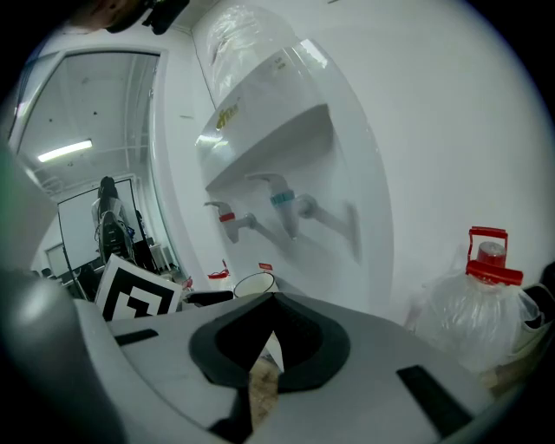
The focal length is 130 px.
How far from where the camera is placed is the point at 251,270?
0.275 meters

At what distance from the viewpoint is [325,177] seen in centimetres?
12.8

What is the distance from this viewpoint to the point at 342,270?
0.150 meters

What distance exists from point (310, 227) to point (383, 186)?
0.091 metres

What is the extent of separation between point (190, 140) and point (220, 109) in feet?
2.282

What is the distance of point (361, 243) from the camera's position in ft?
0.416

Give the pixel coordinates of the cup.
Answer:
[254,284]

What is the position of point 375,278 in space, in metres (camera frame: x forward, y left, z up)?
(0.125, -0.115, -0.064)

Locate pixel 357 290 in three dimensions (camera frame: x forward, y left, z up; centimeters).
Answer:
(14.2, -10.3, -8.5)

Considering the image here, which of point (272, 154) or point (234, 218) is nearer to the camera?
point (272, 154)

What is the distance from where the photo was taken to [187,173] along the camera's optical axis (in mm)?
597

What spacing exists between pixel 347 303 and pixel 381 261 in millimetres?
84

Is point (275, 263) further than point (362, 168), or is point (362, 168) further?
point (275, 263)

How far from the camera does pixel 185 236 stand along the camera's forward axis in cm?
57.7

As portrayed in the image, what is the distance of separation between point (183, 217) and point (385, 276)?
75.7cm

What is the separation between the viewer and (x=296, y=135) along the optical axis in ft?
0.381

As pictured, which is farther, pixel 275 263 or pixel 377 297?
pixel 275 263

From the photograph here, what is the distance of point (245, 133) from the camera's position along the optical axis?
135 millimetres
